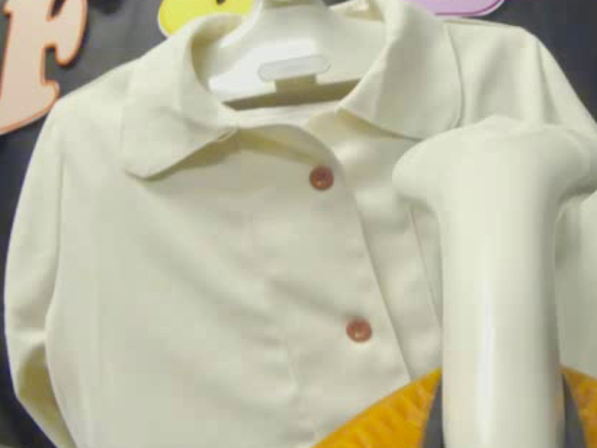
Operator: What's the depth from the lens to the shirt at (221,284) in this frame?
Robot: Approx. 27.2 cm.
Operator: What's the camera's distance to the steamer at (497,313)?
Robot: Approx. 11.9 cm.
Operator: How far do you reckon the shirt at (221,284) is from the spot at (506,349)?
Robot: Approx. 18.7 cm.
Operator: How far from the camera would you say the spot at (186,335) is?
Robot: Approx. 26.8 cm.
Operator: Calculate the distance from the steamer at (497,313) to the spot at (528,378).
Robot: Approx. 2.3 cm.
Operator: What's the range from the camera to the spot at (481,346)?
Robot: Approx. 11.6 cm.
